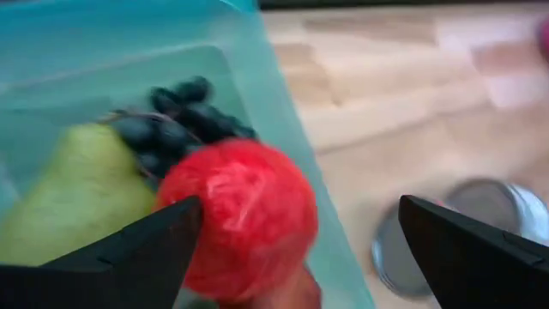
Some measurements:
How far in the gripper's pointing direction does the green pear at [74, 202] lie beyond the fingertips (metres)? 0.028 m
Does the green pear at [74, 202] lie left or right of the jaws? Left
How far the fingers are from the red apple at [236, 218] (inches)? 1.1 in
